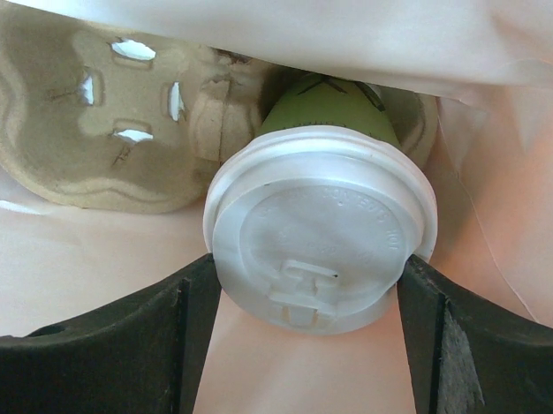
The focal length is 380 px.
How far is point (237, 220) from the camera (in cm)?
12.4
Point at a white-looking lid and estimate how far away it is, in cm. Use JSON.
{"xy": [320, 207], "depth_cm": 12.1}
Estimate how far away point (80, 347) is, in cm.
6.3
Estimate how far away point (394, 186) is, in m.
0.121
